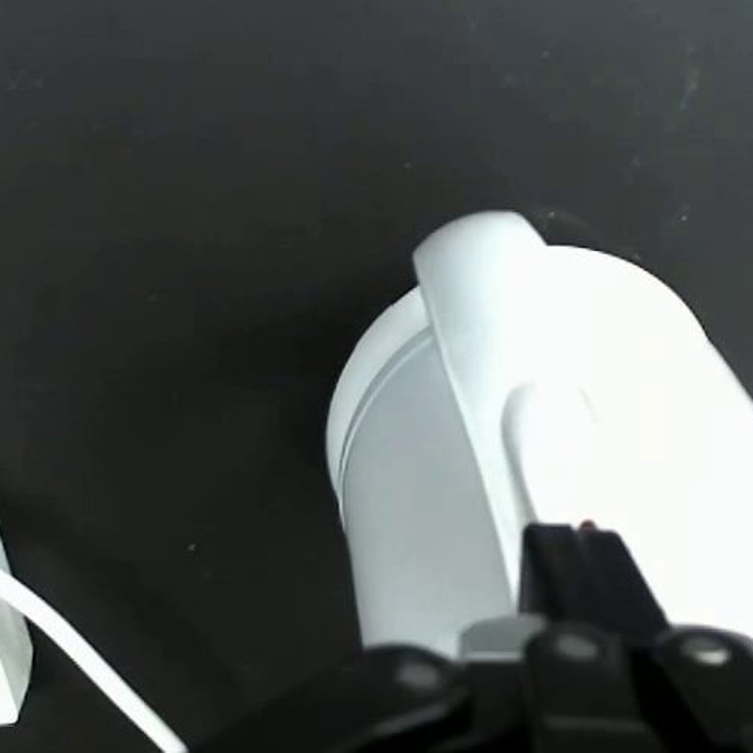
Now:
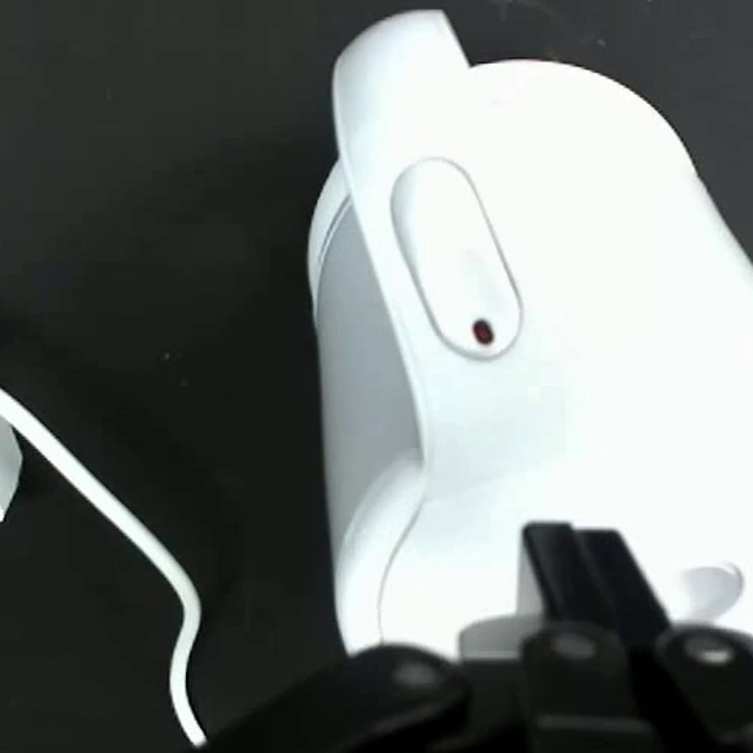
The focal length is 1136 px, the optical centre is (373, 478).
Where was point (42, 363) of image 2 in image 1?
[63, 554]
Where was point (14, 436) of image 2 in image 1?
[28, 628]
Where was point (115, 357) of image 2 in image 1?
[139, 548]
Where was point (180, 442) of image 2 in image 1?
[199, 631]
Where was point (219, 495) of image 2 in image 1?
[235, 684]
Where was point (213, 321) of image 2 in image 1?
[242, 513]
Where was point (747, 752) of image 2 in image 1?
on the gripper
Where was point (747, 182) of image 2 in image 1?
out of view
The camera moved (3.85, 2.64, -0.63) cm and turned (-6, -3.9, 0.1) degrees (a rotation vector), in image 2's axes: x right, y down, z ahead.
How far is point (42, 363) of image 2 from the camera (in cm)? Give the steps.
Same point in image 1: (63, 554)
Lens distortion: small
With the camera's turn undone = (63, 554) rotated by (6, 3.9, -0.1) degrees = (145, 435)
Shift in x = 145 − 42 = 103 px
Pixels from centre = 145 − 373 = -228 px
Depth = (focal length × move right − pixels from centre × move ahead) ÷ shift = (1136 × 3.85 − (-228) × (-0.63)) ÷ 103 = (4373.6 − 143.64) ÷ 103 = 4229.96 ÷ 103 = 41.1 cm
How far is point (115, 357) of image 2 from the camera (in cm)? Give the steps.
Same point in image 1: (139, 548)
Lens distortion: small
With the camera's turn undone = (139, 548) rotated by (6, 3.9, -0.1) degrees = (219, 429)
Shift in x = 219 − 115 = 104 px
Pixels from centre = 219 − 373 = -154 px
Depth = (focal length × move right − pixels from centre × move ahead) ÷ shift = (1136 × 3.85 − (-154) × (-0.63)) ÷ 104 = (4373.6 − 97.02) ÷ 104 = 4276.58 ÷ 104 = 41.1 cm
